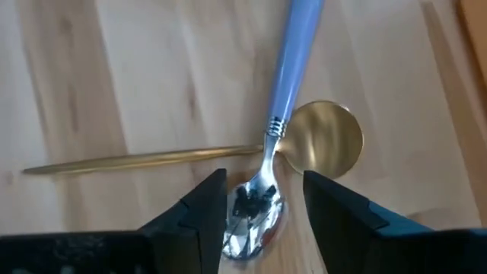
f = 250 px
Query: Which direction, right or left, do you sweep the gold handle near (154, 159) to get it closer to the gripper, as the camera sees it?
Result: right
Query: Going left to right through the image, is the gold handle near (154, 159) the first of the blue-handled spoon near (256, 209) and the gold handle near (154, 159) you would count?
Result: yes
